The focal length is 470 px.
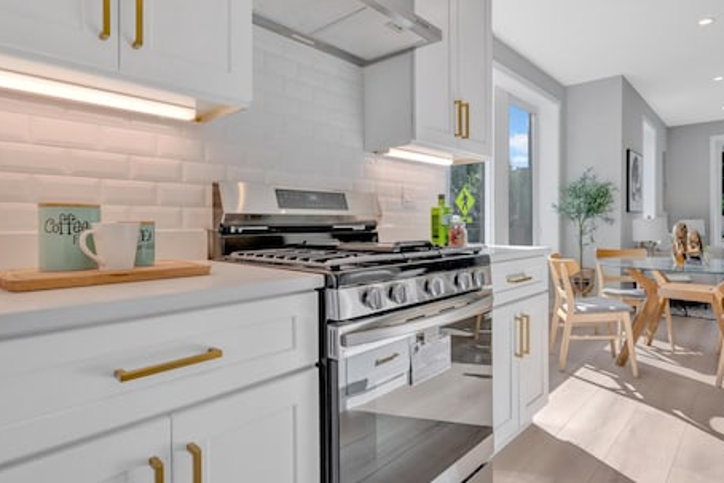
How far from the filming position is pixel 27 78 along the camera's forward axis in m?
1.21

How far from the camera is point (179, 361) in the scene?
0.93m

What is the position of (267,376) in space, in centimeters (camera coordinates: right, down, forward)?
(-21, 30, 108)

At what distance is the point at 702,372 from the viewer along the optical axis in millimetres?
3080

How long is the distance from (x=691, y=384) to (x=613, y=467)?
136 centimetres

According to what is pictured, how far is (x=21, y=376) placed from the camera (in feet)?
2.50

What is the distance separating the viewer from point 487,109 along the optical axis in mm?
2513

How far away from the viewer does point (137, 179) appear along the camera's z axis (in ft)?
4.96

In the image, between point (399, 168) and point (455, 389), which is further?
point (399, 168)

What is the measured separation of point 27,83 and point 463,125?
5.79ft

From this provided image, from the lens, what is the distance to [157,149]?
1.55m

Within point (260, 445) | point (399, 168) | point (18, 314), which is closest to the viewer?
point (18, 314)

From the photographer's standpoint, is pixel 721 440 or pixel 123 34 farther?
pixel 721 440

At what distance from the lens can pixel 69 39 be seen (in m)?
1.08

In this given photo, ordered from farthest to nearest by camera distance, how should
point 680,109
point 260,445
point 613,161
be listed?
point 680,109 → point 613,161 → point 260,445

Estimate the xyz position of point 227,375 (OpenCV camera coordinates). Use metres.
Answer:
(-0.28, 0.28, 1.01)

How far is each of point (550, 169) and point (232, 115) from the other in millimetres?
4533

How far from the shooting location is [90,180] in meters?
1.42

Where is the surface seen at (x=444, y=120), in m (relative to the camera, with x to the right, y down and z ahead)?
(0.40, -0.59, 2.22)

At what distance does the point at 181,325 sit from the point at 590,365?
3.09 m

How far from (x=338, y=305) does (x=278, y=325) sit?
6.4 inches

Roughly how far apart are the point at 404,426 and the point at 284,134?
1193 millimetres

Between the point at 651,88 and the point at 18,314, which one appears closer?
the point at 18,314
